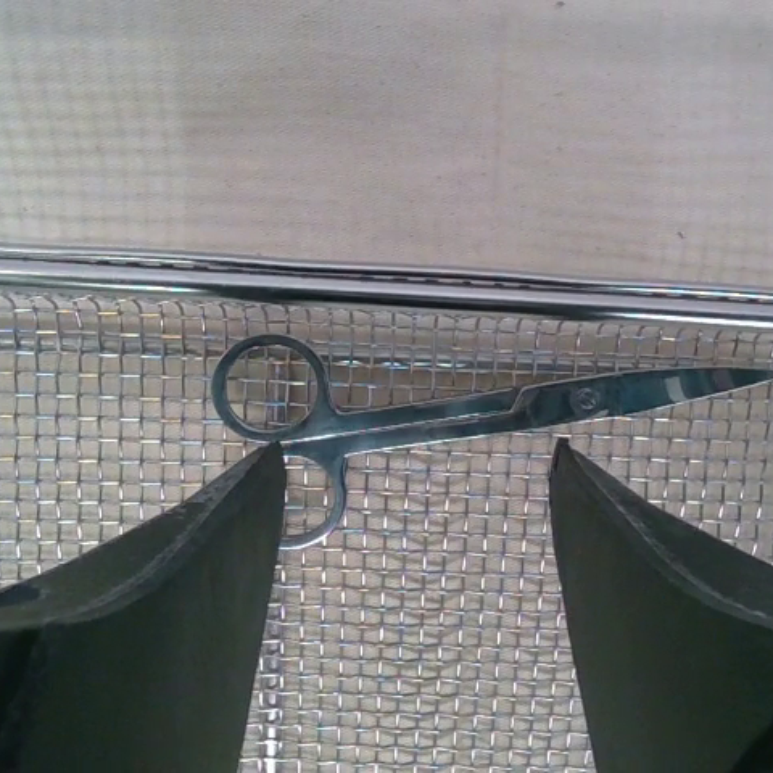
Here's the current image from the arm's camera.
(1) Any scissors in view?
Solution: Yes.
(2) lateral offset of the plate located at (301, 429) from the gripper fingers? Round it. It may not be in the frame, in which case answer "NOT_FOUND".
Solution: NOT_FOUND
